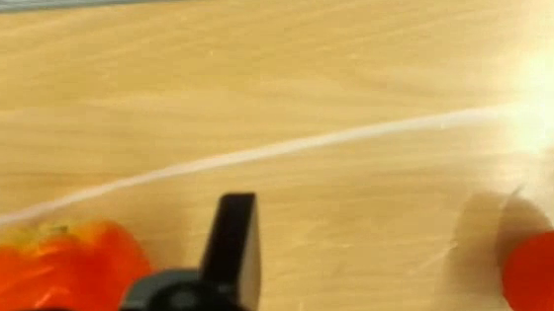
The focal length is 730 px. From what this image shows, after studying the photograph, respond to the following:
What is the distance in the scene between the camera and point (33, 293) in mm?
214

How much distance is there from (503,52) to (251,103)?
100 mm

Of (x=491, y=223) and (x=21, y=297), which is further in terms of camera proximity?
(x=491, y=223)

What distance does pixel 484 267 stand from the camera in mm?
296

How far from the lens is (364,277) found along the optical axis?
0.942 feet

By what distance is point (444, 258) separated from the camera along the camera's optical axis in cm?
29.2

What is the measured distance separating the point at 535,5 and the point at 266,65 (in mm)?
108

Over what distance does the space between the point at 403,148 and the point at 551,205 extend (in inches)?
2.86

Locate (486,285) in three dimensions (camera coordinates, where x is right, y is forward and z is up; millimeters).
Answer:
(89, 298, -55)

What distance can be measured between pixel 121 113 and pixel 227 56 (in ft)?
0.136

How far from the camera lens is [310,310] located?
28.5cm

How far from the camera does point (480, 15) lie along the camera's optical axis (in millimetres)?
275

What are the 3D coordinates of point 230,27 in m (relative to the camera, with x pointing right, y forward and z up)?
(-0.016, 0.261, 0.045)

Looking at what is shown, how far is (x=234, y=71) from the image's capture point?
264 mm

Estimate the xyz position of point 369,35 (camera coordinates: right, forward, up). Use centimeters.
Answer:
(3.5, 27.0, 4.5)

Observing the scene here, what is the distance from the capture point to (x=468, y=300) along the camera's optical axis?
0.298 m

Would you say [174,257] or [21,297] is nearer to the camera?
[21,297]

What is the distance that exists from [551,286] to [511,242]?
29mm

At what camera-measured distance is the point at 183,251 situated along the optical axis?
27.3 centimetres

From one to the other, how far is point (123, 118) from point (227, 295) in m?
0.155
